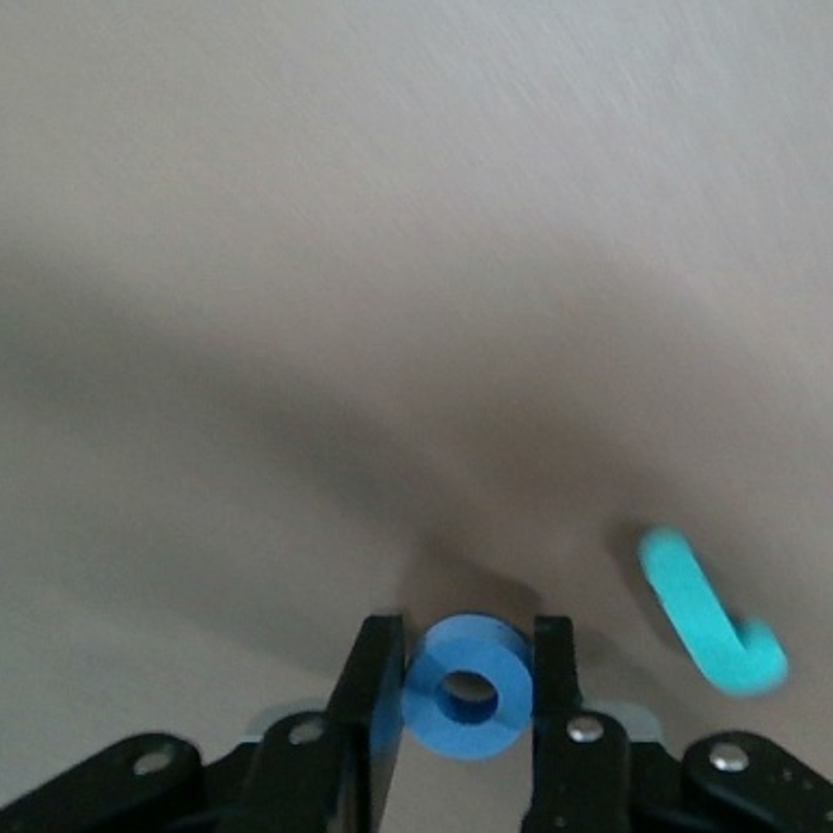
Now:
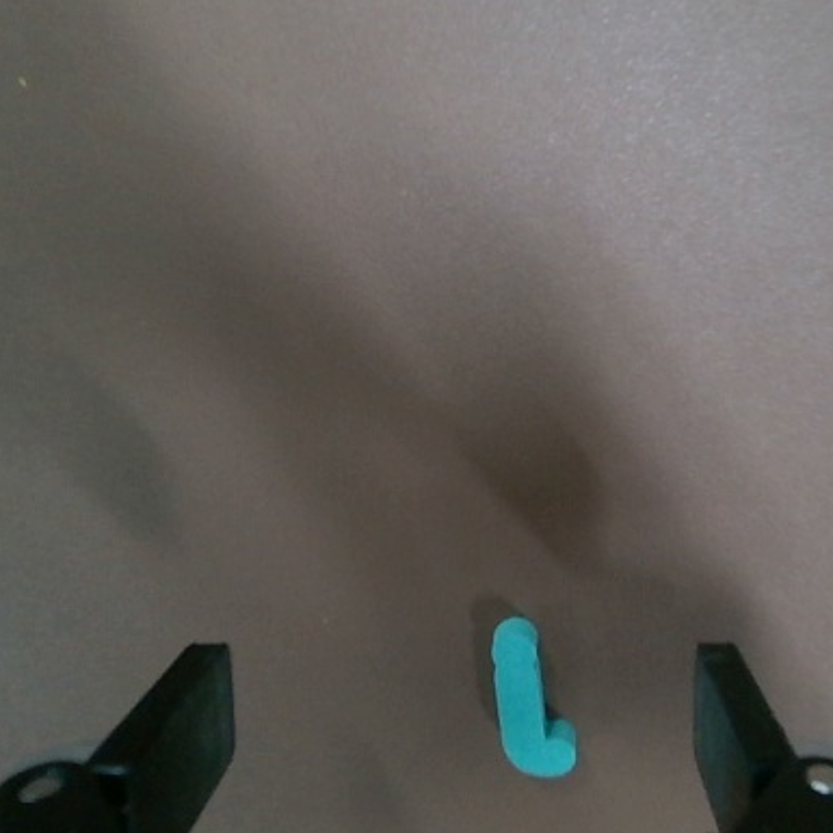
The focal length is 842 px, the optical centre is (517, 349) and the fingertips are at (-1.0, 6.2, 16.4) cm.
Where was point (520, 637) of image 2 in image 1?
[670, 550]
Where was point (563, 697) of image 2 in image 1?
[742, 596]
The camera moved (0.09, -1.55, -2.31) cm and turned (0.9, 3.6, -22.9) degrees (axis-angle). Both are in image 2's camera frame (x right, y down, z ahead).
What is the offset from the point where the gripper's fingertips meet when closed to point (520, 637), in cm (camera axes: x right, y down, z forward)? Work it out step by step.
In image 1: (670, 550)
Lens distortion: small
Corrected for the turn = (670, 550) rotated by (-0.9, -3.6, 22.9) degrees = (525, 596)
Parallax in y = 596 - 637 = -41 px
Pixels from centre = 596 - 349 = 247 px
Depth = (focal length × move down - pixels from centre × move ahead) / parallax = (842 × (-1.55) - 247 × (-2.31)) / (-41) = (-1305.1 - (-570.57)) / (-41) = -734.53 / (-41) = 17.9 cm
Right of the camera = (x - centre x) × depth / focal length = (520 - 517) × 17.9 / 842 = 0.1 cm
Down from the camera = (y - centre y) × depth / focal length = (637 - 349) × 17.9 / 842 = 6.1 cm
From the fingertips = (right, down, depth) - fingertips = (0.1, 6.1, 17.9) - (-1.0, 6.2, 16.4) = (1.1, -0.1, 1.5) cm
Is that point where the fingertips would close? no
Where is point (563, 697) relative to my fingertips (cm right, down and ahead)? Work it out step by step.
In image 1: (742, 596)
Lens distortion: small
Corrected for the turn = (742, 596) rotated by (-0.9, -3.6, 22.9) degrees = (574, 665)
Parallax in y = 665 - 697 = -32 px
Pixels from centre = 665 - 349 = 316 px
Depth = (focal length × move down - pixels from centre × move ahead) / parallax = (842 × (-1.55) - 316 × (-2.31)) / (-32) = (-1305.1 - (-729.96)) / (-32) = -575.14 / (-32) = 18.0 cm
Right of the camera = (x - centre x) × depth / focal length = (563 - 517) × 18.0 / 842 = 1.0 cm
Down from the camera = (y - centre y) × depth / focal length = (697 - 349) × 18.0 / 842 = 7.4 cm
From the fingertips = (right, down, depth) - fingertips = (1.0, 7.4, 18.0) - (-1.0, 6.2, 16.4) = (2.0, 1.2, 1.6) cm
Is that point where the fingertips would close? no
